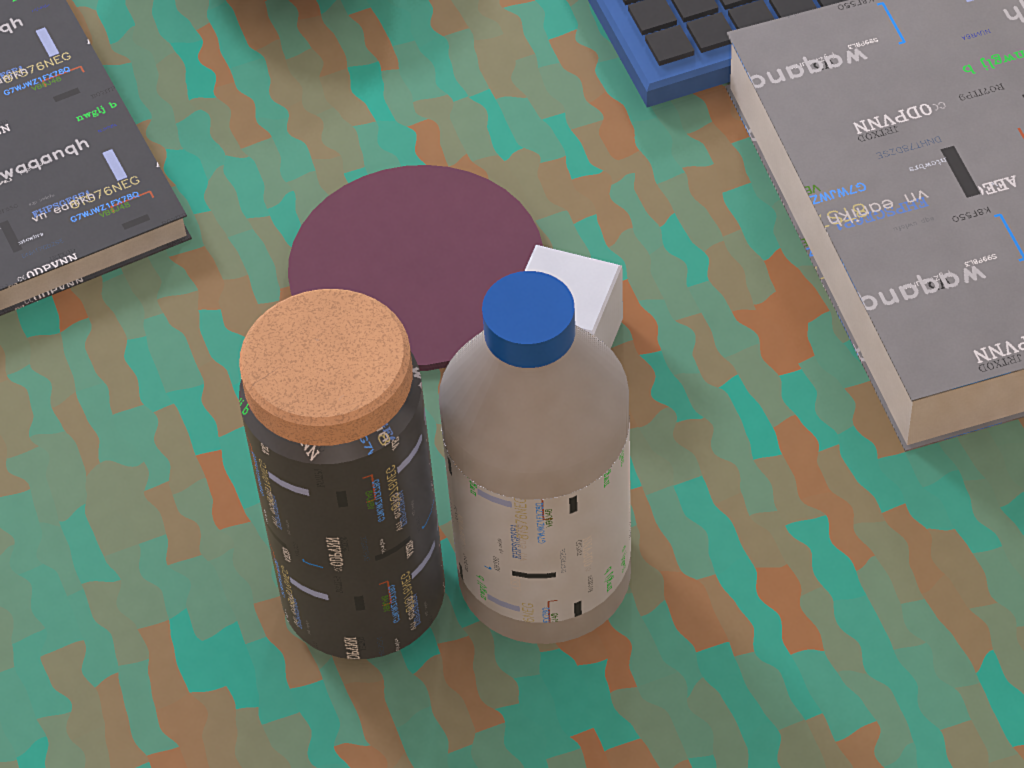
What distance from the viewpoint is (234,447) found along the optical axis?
3.408 feet

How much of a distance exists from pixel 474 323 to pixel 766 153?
0.15 m

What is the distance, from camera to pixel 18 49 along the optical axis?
1.15 metres

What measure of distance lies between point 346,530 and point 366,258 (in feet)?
0.68

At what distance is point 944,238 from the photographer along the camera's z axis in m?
1.04

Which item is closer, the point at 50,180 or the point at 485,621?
the point at 485,621

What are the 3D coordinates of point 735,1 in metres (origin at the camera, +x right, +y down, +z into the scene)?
(0.095, -0.162, 1.144)

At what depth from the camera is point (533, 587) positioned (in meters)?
0.95

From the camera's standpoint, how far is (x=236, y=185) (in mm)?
1117

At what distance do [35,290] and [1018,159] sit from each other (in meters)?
0.40

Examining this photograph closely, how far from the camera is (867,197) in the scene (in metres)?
1.06

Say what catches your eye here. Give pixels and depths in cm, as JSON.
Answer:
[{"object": "bottle", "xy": [538, 466], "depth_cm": 89.1}, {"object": "jar", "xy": [343, 471], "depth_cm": 87.8}]

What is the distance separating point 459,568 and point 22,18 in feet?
1.13

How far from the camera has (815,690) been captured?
965mm

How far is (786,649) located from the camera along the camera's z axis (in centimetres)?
97.6

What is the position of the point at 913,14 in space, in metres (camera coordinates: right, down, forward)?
(0.166, -0.152, 1.112)

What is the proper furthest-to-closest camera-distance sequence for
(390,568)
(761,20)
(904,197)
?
(761,20) > (904,197) > (390,568)

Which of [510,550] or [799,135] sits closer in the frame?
[510,550]
